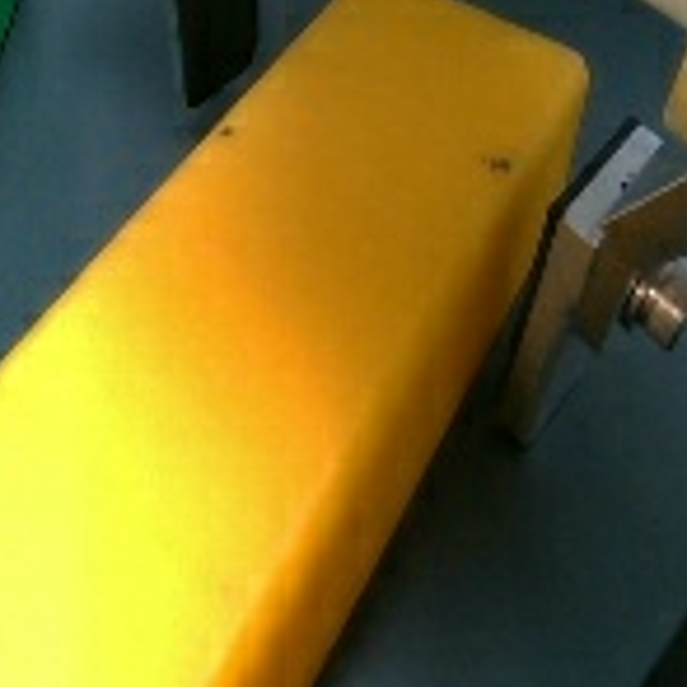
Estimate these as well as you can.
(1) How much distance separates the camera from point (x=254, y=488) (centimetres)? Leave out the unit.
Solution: 8.9
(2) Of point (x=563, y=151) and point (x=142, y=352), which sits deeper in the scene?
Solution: point (x=563, y=151)
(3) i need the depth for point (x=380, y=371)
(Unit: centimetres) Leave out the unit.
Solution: 9.9
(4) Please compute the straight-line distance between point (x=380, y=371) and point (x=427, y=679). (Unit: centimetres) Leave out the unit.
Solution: 3.8
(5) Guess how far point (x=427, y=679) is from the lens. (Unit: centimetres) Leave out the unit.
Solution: 11.1
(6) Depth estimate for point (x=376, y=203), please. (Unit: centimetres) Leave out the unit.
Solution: 11.5
